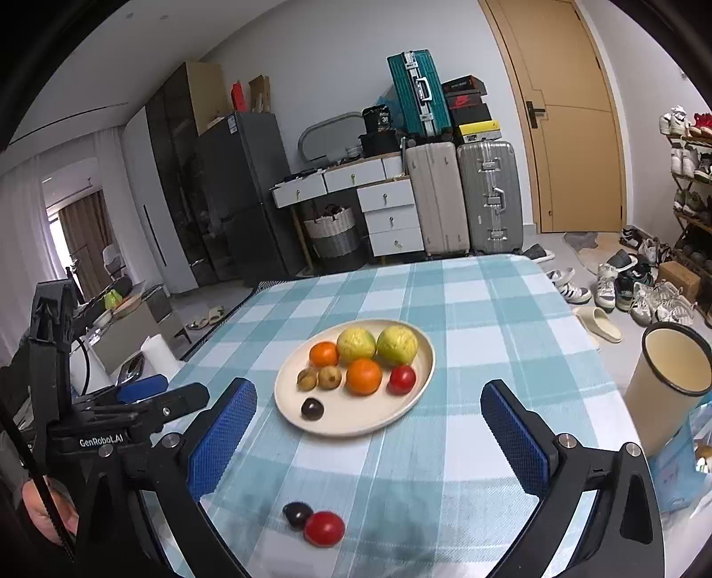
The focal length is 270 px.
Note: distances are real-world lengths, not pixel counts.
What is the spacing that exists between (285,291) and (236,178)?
1.69 meters

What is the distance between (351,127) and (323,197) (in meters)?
0.66

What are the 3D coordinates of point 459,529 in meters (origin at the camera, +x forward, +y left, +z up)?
(0.150, -0.070, -0.171)

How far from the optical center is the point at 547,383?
9.66 inches

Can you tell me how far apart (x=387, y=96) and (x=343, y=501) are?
2345mm

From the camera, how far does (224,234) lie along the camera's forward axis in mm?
2261

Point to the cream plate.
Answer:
(418, 391)

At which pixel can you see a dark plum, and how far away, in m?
(297, 514), 0.171 m

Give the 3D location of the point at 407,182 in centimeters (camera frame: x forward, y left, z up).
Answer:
(154.7, -23.9, 77.5)

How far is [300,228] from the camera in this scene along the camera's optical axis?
2.02m

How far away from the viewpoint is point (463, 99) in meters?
1.30

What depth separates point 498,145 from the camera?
124.5 centimetres

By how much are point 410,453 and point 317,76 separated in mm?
2585

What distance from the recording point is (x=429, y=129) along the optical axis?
137.4 cm

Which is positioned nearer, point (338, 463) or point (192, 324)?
point (338, 463)

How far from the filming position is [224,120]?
1526mm

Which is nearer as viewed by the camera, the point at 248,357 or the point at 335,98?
the point at 248,357

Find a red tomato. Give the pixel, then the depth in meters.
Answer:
(324, 528), 0.153 meters

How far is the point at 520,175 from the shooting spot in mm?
1724

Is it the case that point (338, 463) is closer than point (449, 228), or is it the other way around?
point (338, 463)
